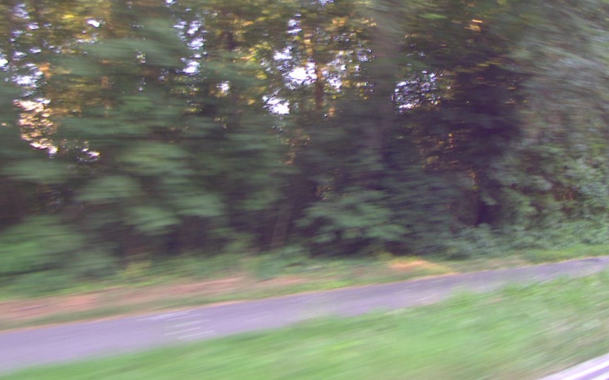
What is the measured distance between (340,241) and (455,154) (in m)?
4.59

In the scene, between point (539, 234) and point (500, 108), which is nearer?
point (500, 108)

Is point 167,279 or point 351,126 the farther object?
point 351,126

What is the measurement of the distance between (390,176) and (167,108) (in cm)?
544

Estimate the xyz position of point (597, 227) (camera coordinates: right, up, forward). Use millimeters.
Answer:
(9191, -1146, 19072)

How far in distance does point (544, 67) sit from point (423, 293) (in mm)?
3524

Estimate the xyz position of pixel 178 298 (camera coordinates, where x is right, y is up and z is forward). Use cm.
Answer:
(-174, -144, 830)

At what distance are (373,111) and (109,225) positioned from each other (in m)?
6.04

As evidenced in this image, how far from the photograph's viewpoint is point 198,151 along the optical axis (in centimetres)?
1008

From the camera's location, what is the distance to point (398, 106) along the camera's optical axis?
16.9 metres

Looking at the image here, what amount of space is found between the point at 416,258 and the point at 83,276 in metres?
7.08

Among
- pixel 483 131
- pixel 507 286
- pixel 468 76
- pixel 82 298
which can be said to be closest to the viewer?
pixel 82 298

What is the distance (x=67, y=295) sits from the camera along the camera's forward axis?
8207 millimetres

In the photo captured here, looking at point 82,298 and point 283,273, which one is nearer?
point 82,298

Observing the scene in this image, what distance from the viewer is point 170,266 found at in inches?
404

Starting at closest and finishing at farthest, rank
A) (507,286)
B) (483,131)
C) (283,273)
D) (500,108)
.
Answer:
1. (507,286)
2. (283,273)
3. (483,131)
4. (500,108)

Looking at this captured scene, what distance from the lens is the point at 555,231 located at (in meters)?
18.4

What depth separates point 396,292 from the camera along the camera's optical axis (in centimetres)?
935

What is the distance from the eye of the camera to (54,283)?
826 cm

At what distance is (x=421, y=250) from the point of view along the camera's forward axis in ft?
45.6

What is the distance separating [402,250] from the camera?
1445 centimetres

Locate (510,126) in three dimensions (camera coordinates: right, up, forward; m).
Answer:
(4.98, 1.47, 14.74)

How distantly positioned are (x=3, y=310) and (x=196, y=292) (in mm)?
2540
